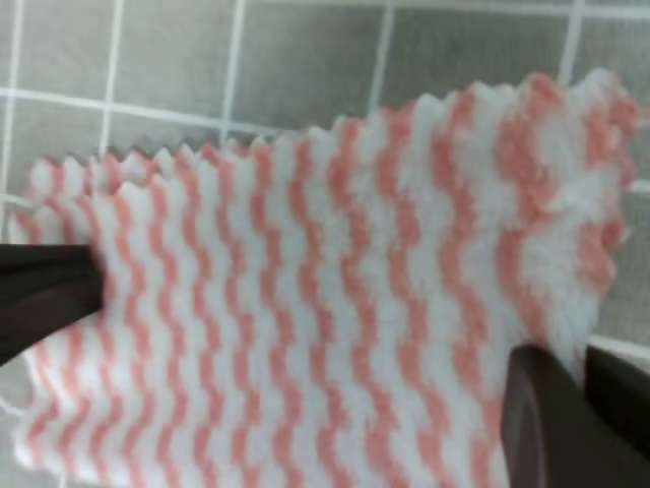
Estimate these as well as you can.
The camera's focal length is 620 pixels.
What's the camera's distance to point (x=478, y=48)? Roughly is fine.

Approximately 7 inches.

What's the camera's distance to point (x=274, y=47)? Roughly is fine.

Approximately 8 inches.

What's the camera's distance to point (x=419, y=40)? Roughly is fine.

Approximately 7 inches.

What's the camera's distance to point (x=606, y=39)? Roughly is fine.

Approximately 6 inches.

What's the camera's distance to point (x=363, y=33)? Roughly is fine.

Approximately 7 inches.

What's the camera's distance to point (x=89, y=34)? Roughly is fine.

Approximately 9 inches.

